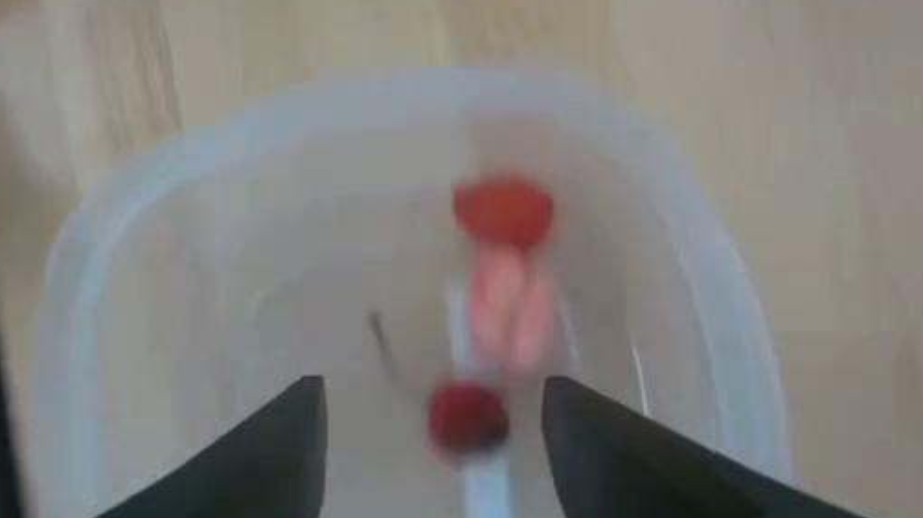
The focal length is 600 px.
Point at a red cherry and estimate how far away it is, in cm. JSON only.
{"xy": [467, 410], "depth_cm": 15.5}
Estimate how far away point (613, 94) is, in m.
0.17
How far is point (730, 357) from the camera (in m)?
0.16
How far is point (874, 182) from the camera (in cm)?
15.1
